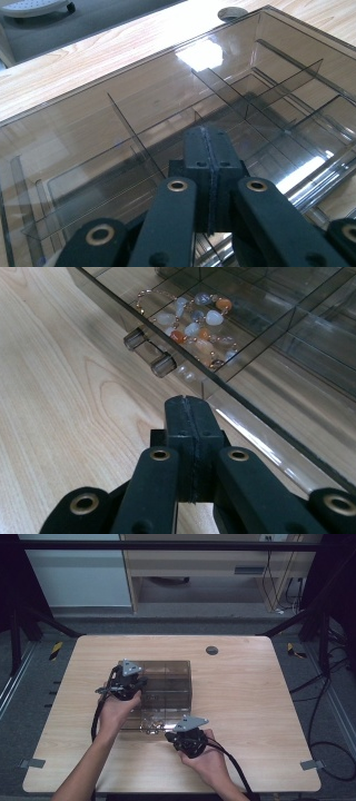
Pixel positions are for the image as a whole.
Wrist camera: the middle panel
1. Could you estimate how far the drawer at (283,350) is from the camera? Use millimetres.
approx. 177 mm
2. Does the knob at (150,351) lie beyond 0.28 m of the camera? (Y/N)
N
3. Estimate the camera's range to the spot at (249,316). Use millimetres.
approx. 197 mm
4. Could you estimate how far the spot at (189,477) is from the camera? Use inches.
approx. 3.2 in
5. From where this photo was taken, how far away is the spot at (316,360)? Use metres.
approx. 0.171 m
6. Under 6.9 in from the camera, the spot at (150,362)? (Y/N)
Y
